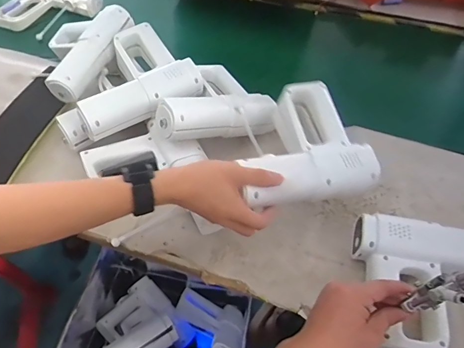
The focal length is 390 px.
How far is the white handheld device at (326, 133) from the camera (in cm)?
55.9
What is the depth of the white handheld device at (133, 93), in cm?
67.1
